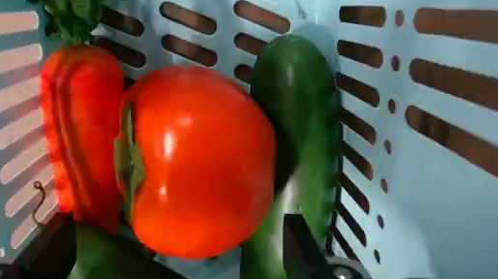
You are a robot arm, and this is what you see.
Q: What is the projected distance from the fingertips to the long green vegetable near (x=296, y=143) along the approach direction? No need to be exact.
A: The long green vegetable near (x=296, y=143): 0.03 m.
Q: Please identify which of the red carrot-like vegetable near (x=82, y=135) and the tomato is closest to the gripper fingertips.
A: The tomato is the closer one.
Q: the move, not forward, that aims the claw at the long green vegetable near (x=296, y=143)? No need to be exact.
A: The move is 0.05 m right and 0.02 m up.
